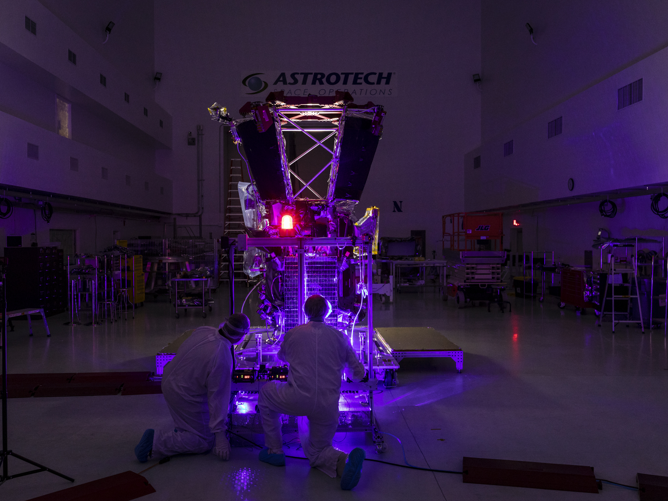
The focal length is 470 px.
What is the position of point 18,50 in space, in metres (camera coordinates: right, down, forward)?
(-6.32, -4.01, 9.16)

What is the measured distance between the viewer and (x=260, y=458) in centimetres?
362

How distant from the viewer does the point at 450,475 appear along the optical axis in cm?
343

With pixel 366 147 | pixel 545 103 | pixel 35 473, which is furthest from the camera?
pixel 545 103

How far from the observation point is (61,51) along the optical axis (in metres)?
10.7

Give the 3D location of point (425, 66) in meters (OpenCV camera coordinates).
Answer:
(3.67, -7.41, 18.82)

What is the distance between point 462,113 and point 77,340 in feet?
53.4

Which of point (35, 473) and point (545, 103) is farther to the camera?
point (545, 103)

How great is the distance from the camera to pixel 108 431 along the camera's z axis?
416 centimetres

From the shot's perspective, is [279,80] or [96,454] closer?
[96,454]

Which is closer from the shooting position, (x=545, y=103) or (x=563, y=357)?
(x=563, y=357)

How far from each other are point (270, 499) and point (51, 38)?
37.0 ft

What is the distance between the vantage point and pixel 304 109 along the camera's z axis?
470 cm

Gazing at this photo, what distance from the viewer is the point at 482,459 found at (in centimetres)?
352

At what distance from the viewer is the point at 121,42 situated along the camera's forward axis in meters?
15.2

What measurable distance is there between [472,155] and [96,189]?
1337 centimetres

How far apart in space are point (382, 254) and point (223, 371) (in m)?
12.0

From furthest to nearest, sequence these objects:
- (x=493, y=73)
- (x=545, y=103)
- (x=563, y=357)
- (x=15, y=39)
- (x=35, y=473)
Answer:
(x=493, y=73), (x=545, y=103), (x=15, y=39), (x=563, y=357), (x=35, y=473)

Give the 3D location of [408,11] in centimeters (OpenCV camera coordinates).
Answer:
(295, -951, 1862)

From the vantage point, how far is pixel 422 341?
6.61 meters

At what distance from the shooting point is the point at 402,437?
160 inches

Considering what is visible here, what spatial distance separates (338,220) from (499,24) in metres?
15.6

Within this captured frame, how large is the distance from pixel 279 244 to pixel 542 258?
12.6 meters
